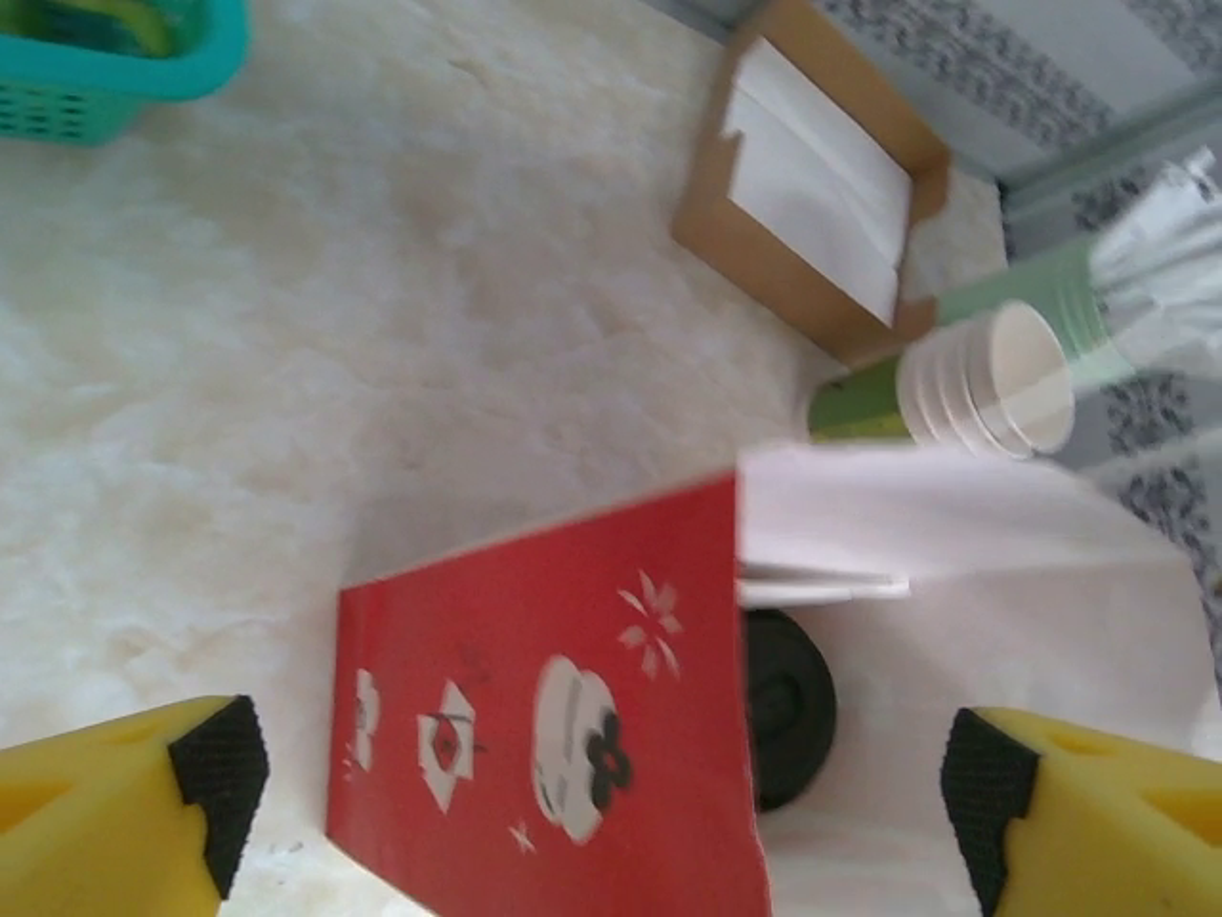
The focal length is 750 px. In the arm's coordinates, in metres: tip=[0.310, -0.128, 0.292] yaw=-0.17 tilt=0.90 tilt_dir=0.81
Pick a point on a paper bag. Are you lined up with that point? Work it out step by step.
Paper bag: pixel (541, 755)
Spot straight below the gripper: (223, 676)
Offset right in the picture ≈ 0.041 m
Offset up in the picture ≈ -0.013 m
Picture right, in the arm's axes = (cos(yaw), sin(yaw)) = (cos(-0.17), sin(-0.17)) = (0.986, -0.169)
Picture up, in the arm's axes = (-sin(yaw), cos(yaw)) = (0.169, 0.986)
Move = offset right × picture right + offset up × picture up = 0.041 × (0.986, -0.169) + (-0.013) × (0.169, 0.986) = (0.038, -0.020) m
Goal = tip + move = (0.310, -0.128) + (0.038, -0.020) = (0.348, -0.148) m
Distance to move = √(0.038² + (-0.020)²) = 0.043 m
Lined up (within 0.02 m)? 0.043 ≥ 0.02, so no
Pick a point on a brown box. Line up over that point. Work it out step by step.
Brown box: pixel (715, 228)
Spot straight below the gripper: (223, 676)
Offset right in the picture ≈ 0.250 m
Offset up in the picture ≈ 0.279 m
Picture right, in the arm's axes = (cos(yaw), sin(yaw)) = (cos(-0.17), sin(-0.17)) = (0.986, -0.169)
Picture up, in the arm's axes = (-sin(yaw), cos(yaw)) = (0.169, 0.986)
Move = offset right × picture right + offset up × picture up = 0.250 × (0.986, -0.169) + 0.279 × (0.169, 0.986) = (0.294, 0.233) m
Goal = tip + move = (0.310, -0.128) + (0.294, 0.233) = (0.604, 0.105) m
Distance to move = √(0.294² + 0.233²) = 0.375 m
Lined up before moving (within 0.02 m)? 0.375 ≥ 0.02, so no
